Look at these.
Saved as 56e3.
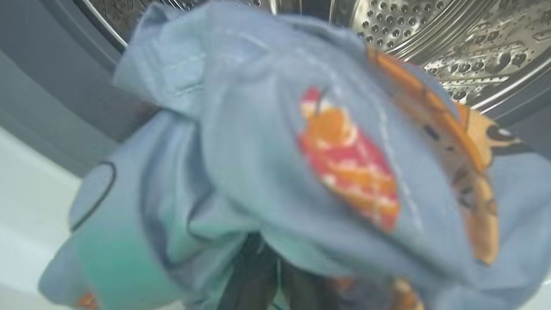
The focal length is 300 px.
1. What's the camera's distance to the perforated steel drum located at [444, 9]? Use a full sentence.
Seen from the camera, the perforated steel drum located at [444, 9] lies at a depth of 38.1 centimeters.
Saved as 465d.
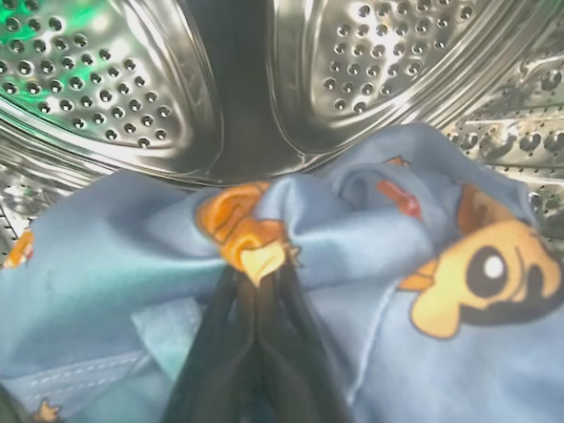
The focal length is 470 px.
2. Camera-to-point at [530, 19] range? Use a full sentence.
The distance from the camera to the point at [530, 19] comes out to 28.5 centimeters.
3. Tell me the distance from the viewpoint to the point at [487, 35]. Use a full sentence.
The distance between the lens and the point at [487, 35] is 30.2 centimeters.
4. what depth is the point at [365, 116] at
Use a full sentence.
The distance between the lens and the point at [365, 116] is 33.0 centimeters.
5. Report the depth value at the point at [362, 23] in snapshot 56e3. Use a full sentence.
From the lens, the point at [362, 23] in snapshot 56e3 is about 39.4 centimeters away.
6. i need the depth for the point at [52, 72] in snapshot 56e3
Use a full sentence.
The camera sees the point at [52, 72] in snapshot 56e3 at a depth of 10.8 centimeters.
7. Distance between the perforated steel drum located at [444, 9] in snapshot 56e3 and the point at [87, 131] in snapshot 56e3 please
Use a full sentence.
The 3D distance between the perforated steel drum located at [444, 9] in snapshot 56e3 and the point at [87, 131] in snapshot 56e3 comes to 43.9 centimeters.
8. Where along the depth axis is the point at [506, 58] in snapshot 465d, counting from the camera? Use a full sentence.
The camera is separated from the point at [506, 58] in snapshot 465d by 29.9 centimeters.
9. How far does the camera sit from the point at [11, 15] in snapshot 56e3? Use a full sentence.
From the look of it, the point at [11, 15] in snapshot 56e3 is 10.3 centimeters from the camera.
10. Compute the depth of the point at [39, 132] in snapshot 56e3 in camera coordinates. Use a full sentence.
The range from the camera to the point at [39, 132] in snapshot 56e3 is 10.8 centimeters.
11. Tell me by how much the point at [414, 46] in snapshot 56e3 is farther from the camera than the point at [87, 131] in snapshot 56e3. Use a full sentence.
The front-to-back separation from the point at [87, 131] in snapshot 56e3 back to the point at [414, 46] in snapshot 56e3 is 29.4 centimeters.
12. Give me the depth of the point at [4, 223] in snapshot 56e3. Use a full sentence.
In camera coordinates, the point at [4, 223] in snapshot 56e3 has a depth of 14.0 centimeters.
